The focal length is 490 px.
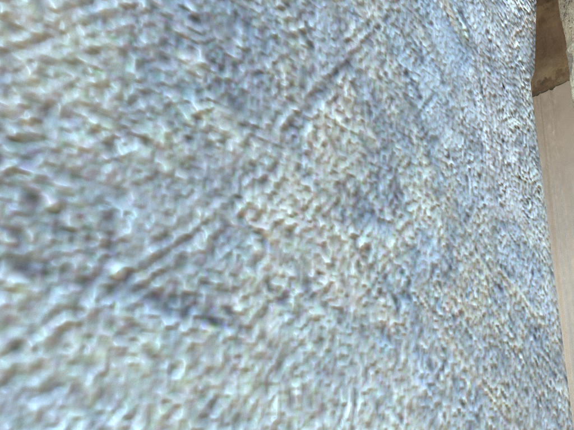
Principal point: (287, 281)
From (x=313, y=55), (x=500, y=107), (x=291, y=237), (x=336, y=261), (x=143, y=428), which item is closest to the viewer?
(x=143, y=428)

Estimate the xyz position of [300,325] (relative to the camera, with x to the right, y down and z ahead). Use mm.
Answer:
(8, 26, 297)

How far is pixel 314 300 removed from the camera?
308 mm

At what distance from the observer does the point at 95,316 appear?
8.7 inches

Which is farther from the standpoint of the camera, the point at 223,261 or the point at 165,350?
the point at 223,261

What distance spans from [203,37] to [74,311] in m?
0.18

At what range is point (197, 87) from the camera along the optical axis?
0.91 feet

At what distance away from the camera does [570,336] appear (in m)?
10.8

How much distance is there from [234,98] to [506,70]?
410mm

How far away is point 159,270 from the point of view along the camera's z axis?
0.24 metres

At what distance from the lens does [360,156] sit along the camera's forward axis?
1.19ft

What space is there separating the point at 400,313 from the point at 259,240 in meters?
0.13

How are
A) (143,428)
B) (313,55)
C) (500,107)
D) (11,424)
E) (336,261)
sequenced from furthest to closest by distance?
(500,107), (313,55), (336,261), (143,428), (11,424)

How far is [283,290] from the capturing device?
293 mm

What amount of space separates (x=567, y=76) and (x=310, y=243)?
14251 millimetres

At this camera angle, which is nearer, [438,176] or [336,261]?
[336,261]

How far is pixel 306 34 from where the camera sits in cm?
35

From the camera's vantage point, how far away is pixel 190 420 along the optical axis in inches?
9.5

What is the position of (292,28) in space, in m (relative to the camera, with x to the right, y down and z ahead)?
(0.00, -0.17, 0.34)

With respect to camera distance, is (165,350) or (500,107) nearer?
(165,350)

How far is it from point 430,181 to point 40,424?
13.5 inches

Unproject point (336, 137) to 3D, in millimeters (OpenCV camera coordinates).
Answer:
(35, -102, 349)

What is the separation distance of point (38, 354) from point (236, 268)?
110 mm
